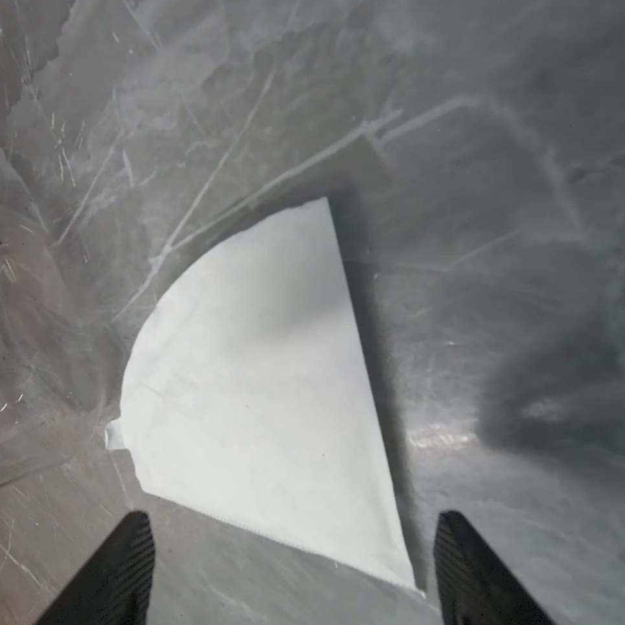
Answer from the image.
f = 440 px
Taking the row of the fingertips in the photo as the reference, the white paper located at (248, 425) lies above it.
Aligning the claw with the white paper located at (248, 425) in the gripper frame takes 1.6 cm left and 2.0 cm down.
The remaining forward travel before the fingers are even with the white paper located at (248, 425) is 5.2 cm.
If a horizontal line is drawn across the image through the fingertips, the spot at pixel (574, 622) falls below it.
